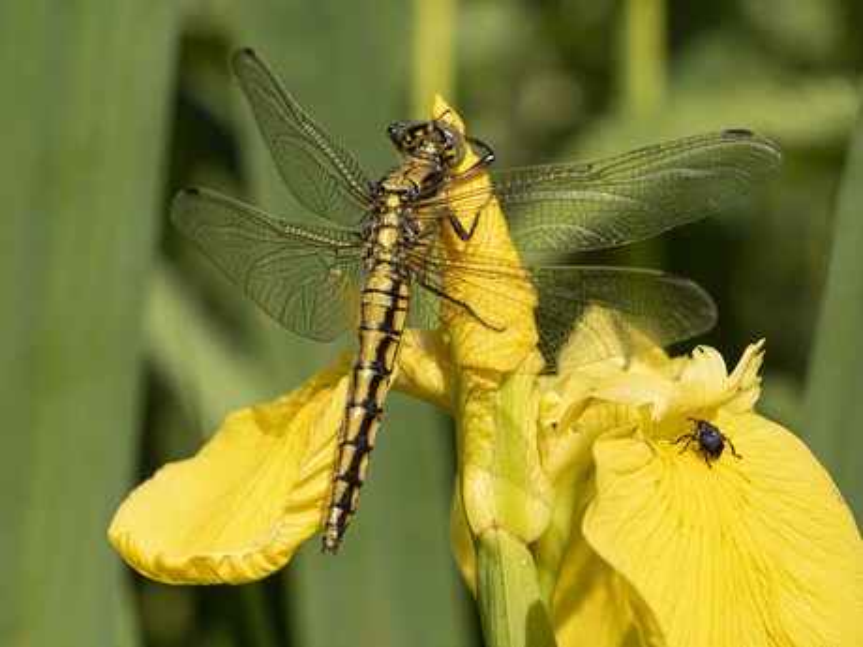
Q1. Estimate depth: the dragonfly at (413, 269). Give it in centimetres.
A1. Around 25.2 centimeters

